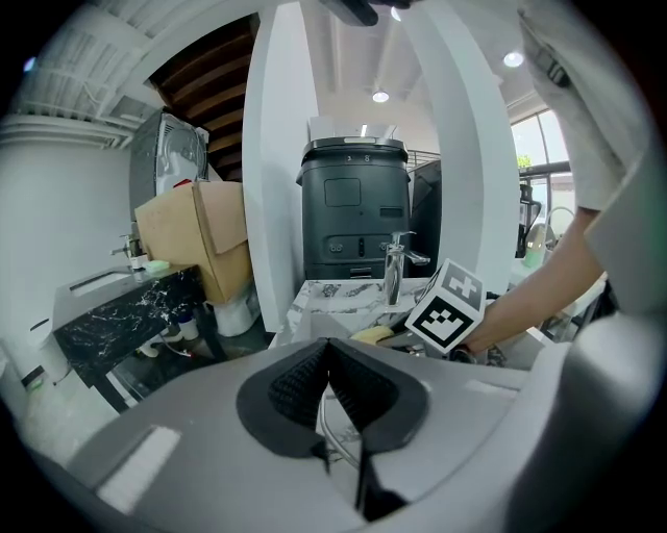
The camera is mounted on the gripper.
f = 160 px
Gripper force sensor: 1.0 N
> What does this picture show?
A wide-angle view over black gripper fingers shows a sink area in a white-walled room, with a person's arm and a marker cube on the right.
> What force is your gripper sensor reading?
1.0 N
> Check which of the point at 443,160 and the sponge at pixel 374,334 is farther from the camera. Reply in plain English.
the point at 443,160
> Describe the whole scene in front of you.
A pair of black gripper fingers points toward a marble-patterned counter with a sink and a shiny metal faucet, with a large dark appliance-like object behind it. On the right, a person's arm reaches in beside a cube printed with black-and-white markers. On the left, a cardboard box sits next to another sink set in a black marble-patterned counter.
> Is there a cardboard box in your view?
Yes, on the left.
